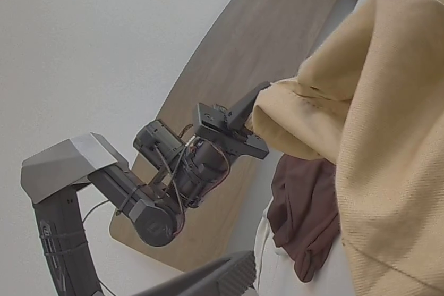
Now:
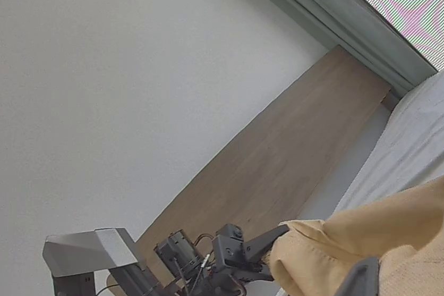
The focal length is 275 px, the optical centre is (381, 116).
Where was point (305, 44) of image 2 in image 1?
out of view
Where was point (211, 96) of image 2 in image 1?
[165, 15]
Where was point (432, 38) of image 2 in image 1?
out of view
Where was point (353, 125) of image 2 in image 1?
[321, 9]
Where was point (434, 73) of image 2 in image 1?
out of view
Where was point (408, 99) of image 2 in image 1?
out of view
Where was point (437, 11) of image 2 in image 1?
out of view
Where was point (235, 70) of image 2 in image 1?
out of view
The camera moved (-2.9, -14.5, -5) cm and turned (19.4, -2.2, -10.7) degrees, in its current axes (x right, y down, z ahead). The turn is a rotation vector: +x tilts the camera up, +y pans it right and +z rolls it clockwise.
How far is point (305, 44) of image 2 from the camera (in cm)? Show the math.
In image 1: out of view, so can't triangulate
Depth by eye ≈ 149.1 cm
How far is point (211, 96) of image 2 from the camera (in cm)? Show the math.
In image 1: (165, 15)
Lens distortion: too large to triangulate
Depth by eye ≈ 107.5 cm
